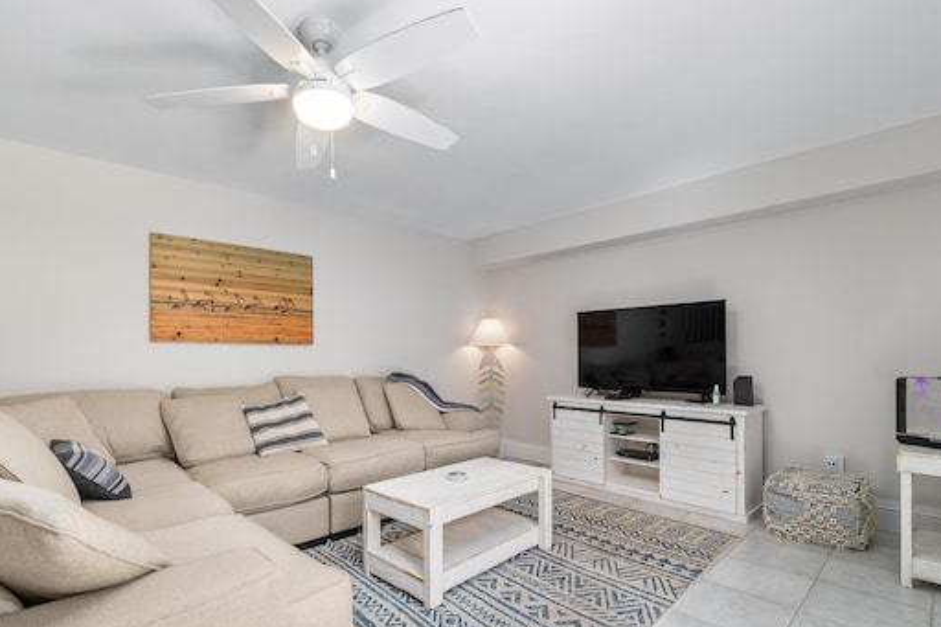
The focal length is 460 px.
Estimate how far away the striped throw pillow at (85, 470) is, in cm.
191.4
